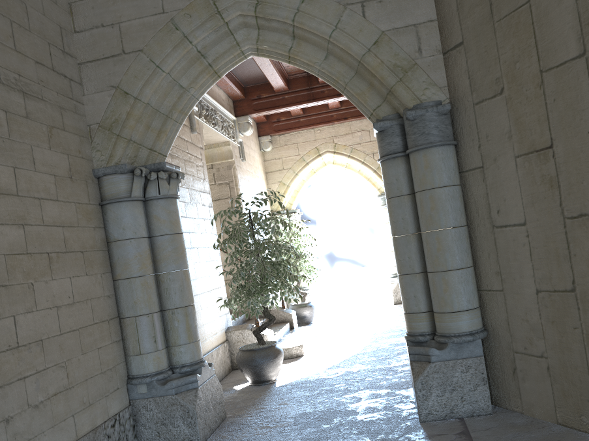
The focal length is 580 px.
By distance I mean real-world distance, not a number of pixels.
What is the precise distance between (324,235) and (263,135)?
8.71 feet

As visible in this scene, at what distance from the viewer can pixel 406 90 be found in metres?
3.27

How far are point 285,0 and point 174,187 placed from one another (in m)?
1.30

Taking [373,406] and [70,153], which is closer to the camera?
[70,153]

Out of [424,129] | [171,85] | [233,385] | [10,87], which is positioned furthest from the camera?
[233,385]

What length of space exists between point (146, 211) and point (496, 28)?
2238 millimetres

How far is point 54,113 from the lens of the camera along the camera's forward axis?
126 inches

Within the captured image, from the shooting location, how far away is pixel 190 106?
3.69m

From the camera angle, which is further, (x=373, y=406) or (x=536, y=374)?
(x=373, y=406)

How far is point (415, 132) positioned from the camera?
10.7 ft

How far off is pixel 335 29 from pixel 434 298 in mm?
1627

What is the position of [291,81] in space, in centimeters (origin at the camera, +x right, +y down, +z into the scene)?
(-4, -181, 764)

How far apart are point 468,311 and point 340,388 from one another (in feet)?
4.74

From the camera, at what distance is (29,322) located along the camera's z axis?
8.62ft

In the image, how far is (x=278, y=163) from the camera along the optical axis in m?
9.28

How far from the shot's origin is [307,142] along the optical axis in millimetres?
9222

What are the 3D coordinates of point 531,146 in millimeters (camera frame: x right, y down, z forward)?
(1141, -354, 2796)

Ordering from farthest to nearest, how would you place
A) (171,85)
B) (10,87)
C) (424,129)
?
(171,85), (424,129), (10,87)

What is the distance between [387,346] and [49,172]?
144 inches

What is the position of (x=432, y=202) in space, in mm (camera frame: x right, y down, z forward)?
(765, -97, 3214)

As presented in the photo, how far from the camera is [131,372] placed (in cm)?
344

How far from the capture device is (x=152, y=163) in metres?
3.61
